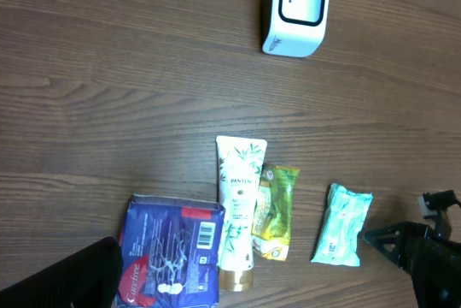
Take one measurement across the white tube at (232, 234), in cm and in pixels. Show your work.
Actual size ≈ 21.1 cm
Edges: (227, 289), (241, 138)
Size in pixels = sqrt((241 - 227)^2 + (289 - 138)^2) = 152 px
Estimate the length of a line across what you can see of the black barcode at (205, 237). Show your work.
Actual size ≈ 3.4 cm
Edges: (204, 248), (208, 221)
Size in pixels = sqrt((208 - 204)^2 + (248 - 221)^2) = 27 px
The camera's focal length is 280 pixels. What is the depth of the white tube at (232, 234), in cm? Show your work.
Distance = focal length * actual size / size in pixels = 280 * 21.1 / 152 = 38.9 cm
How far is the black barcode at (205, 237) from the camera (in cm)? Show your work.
Distance = focal length * actual size / size in pixels = 280 * 3.4 / 27 = 35.3 cm
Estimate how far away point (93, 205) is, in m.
0.363
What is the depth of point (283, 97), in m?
0.458
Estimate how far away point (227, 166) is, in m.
0.401
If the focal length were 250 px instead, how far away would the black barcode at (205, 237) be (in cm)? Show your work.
Distance = focal length * actual size / size in pixels = 250 * 3.4 / 27 = 31.5 cm
